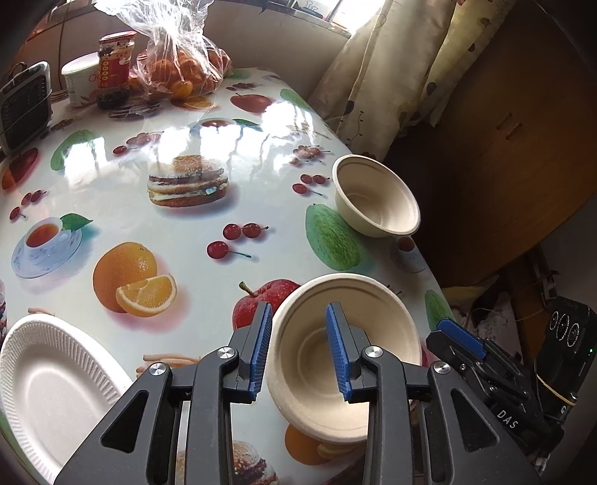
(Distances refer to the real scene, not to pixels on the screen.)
- Any idea how far the spot at (x=298, y=297) is from the spot at (x=367, y=392)?
- The actual distance between the spot at (x=298, y=297) and the spot at (x=367, y=392) is close to 9.8 centimeters.
- Measure how far the spot at (x=131, y=225) and the spot at (x=258, y=268) are from each other.
- The spot at (x=258, y=268) lies at a distance from the spot at (x=131, y=225) of about 13.2 centimeters.
- Hey, which is nearer the camera, the spot at (x=298, y=297) or the spot at (x=367, y=392)?
- Looking at the spot at (x=298, y=297) and the spot at (x=367, y=392), what sits nearer the lens is the spot at (x=367, y=392).
- Not the pixel distance, the real one: how far is the spot at (x=424, y=141) from the spot at (x=166, y=326)?
- A string stretched from the spot at (x=424, y=141) to the spot at (x=166, y=326) would measure 103.3 centimeters.
- Which lies at a shorter distance from the camera: the spot at (x=166, y=326) or the spot at (x=258, y=268)?
- Of the spot at (x=258, y=268) and the spot at (x=166, y=326), the one nearer the lens is the spot at (x=166, y=326).
- What's the camera's distance to the spot at (x=277, y=81)?
- The camera sees the spot at (x=277, y=81) at a depth of 44.1 centimeters.
- What's the z-distance of the spot at (x=424, y=141) from the camera?
- Seen from the camera, the spot at (x=424, y=141) lies at a depth of 78.0 centimeters.
- Report the depth value at the spot at (x=131, y=225).
- From the lens, the spot at (x=131, y=225) is about 17.5 centimeters away.
